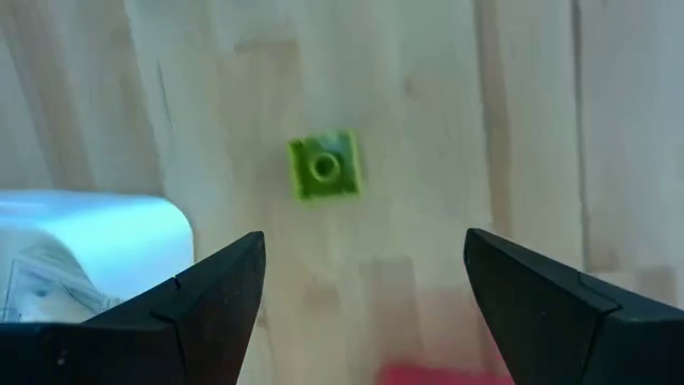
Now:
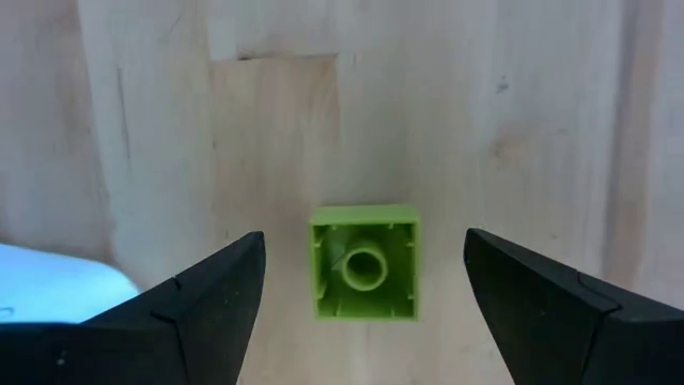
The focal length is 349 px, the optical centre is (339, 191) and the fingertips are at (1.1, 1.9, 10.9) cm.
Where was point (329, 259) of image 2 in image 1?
[303, 164]
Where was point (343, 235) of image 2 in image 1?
[310, 148]
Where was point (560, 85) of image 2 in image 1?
[436, 42]
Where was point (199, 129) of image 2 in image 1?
[214, 98]
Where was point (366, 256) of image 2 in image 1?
[325, 158]
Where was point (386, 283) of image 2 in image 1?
[340, 176]
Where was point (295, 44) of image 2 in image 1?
[269, 36]
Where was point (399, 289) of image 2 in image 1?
[346, 176]
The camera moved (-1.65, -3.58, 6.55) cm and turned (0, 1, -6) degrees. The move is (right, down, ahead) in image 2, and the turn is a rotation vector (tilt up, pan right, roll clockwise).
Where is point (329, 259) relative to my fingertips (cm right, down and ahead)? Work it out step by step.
Match in image 1: (303, 164)
Lens distortion: small
Without the rotation = (303, 164) rotated by (0, -1, 6) degrees = (300, 160)
Parallax in y = 160 - 259 = -99 px
Pixels from centre = 160 - 191 = -31 px
Depth = (focal length · move down - pixels from centre · move ahead) / parallax = (349 · (-3.58) - (-31) · 6.55) / (-99) = (-1249.42 - (-203.05)) / (-99) = -1046.37 / (-99) = 10.6 cm
Right of the camera = (x - centre x) · depth / focal length = (329 - 339) · 10.6 / 349 = -0.3 cm
Down from the camera = (y - centre y) · depth / focal length = (259 - 191) · 10.6 / 349 = 2.1 cm
Offset = (right, down, depth) - fingertips = (-0.3, 2.1, 10.6) - (1.1, 1.9, 10.9) = (-1.4, 0.2, -0.3) cm
Between the fingers? yes
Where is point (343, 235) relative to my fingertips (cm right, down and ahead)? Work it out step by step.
Match in image 1: (310, 148)
Lens distortion: small
Without the rotation = (310, 148) rotated by (0, -1, 6) degrees = (309, 145)
Parallax in y = 145 - 235 = -90 px
Pixels from centre = 145 - 191 = -46 px
Depth = (focal length · move down - pixels from centre · move ahead) / parallax = (349 · (-3.58) - (-46) · 6.55) / (-90) = (-1249.42 - (-301.3)) / (-90) = -948.12 / (-90) = 10.5 cm
Right of the camera = (x - centre x) · depth / focal length = (343 - 339) · 10.5 / 349 = 0.1 cm
Down from the camera = (y - centre y) · depth / focal length = (235 - 191) · 10.5 / 349 = 1.3 cm
Offset = (right, down, depth) - fingertips = (0.1, 1.3, 10.5) - (1.1, 1.9, 10.9) = (-1.0, -0.6, -0.4) cm
Between the fingers? yes
